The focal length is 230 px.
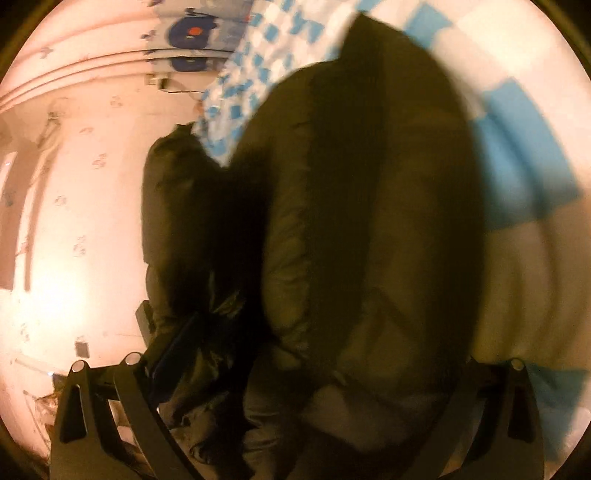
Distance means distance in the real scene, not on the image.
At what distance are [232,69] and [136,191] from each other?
2.678 feet

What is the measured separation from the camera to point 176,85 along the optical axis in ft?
3.075

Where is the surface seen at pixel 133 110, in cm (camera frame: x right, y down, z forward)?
(-110.0, -93.0, 103.4)

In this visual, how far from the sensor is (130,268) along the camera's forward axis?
3.026 ft

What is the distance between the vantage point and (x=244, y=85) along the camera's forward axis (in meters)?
0.663

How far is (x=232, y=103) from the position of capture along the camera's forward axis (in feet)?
2.353

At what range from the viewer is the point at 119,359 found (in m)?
0.779

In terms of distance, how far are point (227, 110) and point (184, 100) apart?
0.698 m

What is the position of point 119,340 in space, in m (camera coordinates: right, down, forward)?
(-0.877, 0.461, 0.812)

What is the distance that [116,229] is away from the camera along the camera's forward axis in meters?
0.924

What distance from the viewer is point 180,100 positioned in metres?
1.079

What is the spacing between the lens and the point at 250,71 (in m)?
0.586

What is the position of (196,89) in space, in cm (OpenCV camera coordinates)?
(-57.5, -91.4, 98.8)

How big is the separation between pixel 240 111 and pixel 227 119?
0.190 ft

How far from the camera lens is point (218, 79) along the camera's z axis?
2.390 feet

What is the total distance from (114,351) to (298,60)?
135.2cm
